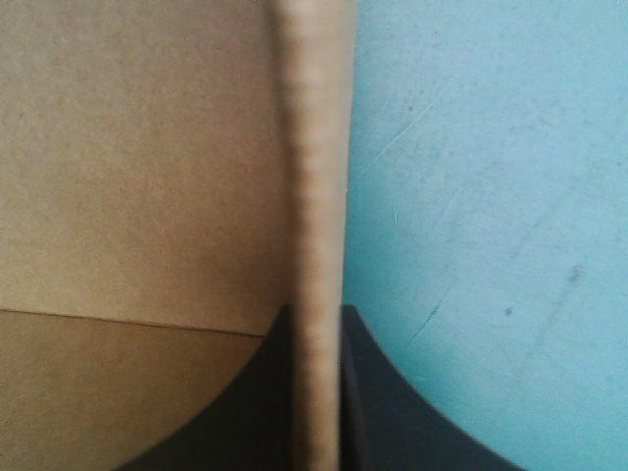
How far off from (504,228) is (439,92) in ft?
0.254

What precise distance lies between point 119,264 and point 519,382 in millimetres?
207

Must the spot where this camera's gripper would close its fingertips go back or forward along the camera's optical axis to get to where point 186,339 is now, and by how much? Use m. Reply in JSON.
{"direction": "forward", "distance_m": 0.040}

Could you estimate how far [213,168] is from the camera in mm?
143

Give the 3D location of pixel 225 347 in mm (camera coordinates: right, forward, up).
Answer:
(-29, 161, -45)

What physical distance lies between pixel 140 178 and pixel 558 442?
0.245 metres

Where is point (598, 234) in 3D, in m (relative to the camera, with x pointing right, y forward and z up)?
(0.144, 0.247, -0.011)

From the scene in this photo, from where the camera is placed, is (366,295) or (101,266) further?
(366,295)

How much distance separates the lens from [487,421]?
255 mm

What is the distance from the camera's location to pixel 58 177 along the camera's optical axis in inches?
5.81

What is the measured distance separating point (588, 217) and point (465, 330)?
8.4 centimetres

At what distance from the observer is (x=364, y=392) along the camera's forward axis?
81mm

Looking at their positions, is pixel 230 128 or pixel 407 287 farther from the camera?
pixel 407 287

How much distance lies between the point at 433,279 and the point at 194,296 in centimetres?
14.0

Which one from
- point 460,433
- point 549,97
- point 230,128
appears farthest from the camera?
point 549,97

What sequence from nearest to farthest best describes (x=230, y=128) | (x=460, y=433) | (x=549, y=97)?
1. (x=460, y=433)
2. (x=230, y=128)
3. (x=549, y=97)

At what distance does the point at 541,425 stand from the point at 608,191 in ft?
0.408

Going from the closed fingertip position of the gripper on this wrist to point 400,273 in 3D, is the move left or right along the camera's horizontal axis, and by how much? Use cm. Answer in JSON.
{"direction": "right", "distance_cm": 4.5}

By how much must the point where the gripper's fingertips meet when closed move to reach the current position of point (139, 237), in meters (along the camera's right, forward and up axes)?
(-0.055, 0.030, 0.024)

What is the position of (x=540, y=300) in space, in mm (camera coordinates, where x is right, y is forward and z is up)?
(117, 250, -45)

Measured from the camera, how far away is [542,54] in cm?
24.6

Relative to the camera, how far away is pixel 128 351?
0.160 meters

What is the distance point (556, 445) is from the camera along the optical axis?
0.829 feet

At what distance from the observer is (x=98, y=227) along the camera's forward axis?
0.500 feet

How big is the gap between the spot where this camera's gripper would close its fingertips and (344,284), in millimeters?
139

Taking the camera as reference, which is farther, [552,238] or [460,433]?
[552,238]

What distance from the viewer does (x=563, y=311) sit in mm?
250
